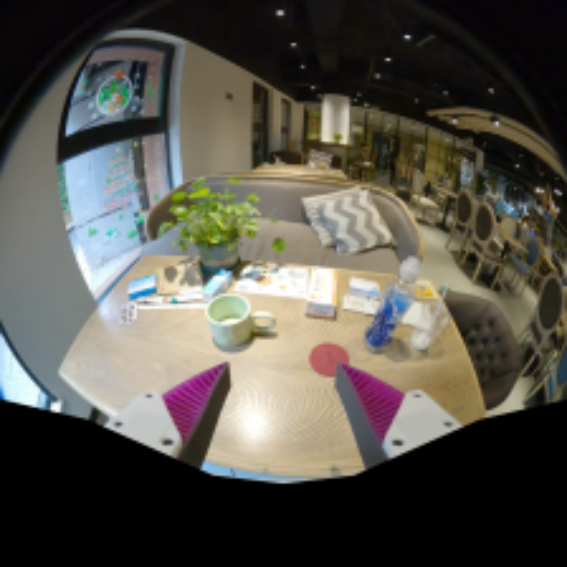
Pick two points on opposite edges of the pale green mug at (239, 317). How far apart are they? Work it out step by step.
Actual span ≈ 11.9 cm
Edges: (227, 294), (250, 339)
Apparent span = sqrt((250 - 227)^2 + (339 - 294)^2) = 51 px
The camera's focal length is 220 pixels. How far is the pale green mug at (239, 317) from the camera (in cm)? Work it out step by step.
Distance = focal length * actual span / apparent span = 220 * 11.9 / 51 = 51.3 cm
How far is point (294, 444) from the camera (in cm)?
31.1
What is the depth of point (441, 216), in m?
3.86
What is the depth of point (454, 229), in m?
2.49
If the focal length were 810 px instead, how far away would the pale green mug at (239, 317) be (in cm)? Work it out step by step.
Distance = focal length * actual span / apparent span = 810 * 11.9 / 51 = 189.0 cm
